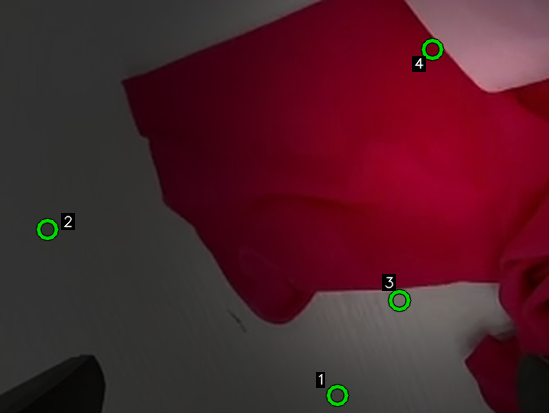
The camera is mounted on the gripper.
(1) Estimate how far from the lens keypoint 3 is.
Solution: About 13.2 inches from the camera.
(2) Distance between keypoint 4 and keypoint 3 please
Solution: About 4.4 inches apart.
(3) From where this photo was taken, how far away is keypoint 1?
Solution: 13.6 inches from the camera.
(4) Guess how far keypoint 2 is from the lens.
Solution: Around 14.5 inches.
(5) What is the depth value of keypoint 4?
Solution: 11.8 inches from the camera.
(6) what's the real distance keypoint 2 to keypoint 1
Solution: 6.5 inches
